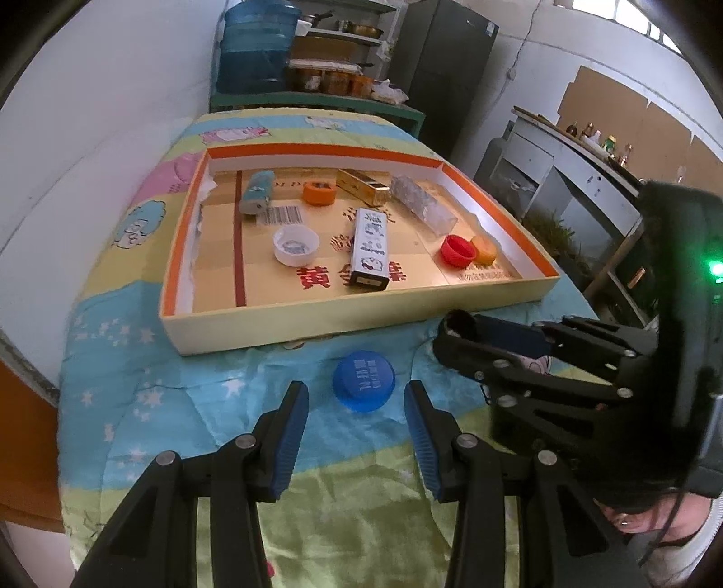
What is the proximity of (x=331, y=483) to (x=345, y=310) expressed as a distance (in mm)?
82

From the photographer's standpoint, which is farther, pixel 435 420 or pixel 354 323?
pixel 354 323

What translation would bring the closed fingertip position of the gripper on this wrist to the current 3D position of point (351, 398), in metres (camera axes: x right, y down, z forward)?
(-0.002, 0.003, -0.007)

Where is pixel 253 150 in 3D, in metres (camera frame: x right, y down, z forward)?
(-0.110, -0.175, 0.243)

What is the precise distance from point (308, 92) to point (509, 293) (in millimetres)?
1016

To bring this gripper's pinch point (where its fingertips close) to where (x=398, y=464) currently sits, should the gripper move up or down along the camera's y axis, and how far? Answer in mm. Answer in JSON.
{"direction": "down", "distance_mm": 35}

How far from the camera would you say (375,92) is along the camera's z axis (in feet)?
2.70

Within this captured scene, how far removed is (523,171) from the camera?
1.11m

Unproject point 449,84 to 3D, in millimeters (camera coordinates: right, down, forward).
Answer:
(687, -1724, 1451)

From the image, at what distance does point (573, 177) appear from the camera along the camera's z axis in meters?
0.84

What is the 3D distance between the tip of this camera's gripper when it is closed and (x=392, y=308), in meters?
0.05

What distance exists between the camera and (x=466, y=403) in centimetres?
14.4

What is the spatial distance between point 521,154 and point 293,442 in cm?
158.6

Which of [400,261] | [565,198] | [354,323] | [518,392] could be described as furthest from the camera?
[565,198]

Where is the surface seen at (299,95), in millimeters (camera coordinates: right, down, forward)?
(-195, -744, 704)

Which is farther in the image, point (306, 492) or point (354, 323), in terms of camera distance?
point (354, 323)

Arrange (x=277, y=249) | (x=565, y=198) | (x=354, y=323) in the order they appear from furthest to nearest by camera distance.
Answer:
(x=565, y=198) → (x=277, y=249) → (x=354, y=323)

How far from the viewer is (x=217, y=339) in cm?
11.9

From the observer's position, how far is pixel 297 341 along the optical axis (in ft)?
0.46

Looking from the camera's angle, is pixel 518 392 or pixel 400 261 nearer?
pixel 518 392

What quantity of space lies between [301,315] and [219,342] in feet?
0.14

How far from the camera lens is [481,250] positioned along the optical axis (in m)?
0.23

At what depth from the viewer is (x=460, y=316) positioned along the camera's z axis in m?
0.17

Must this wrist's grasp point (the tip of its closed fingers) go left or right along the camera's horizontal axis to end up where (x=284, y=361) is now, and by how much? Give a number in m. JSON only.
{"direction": "left", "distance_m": 0.035}

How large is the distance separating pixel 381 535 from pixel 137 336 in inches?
6.39

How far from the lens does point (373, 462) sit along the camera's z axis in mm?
115

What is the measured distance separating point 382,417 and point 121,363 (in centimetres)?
14.5
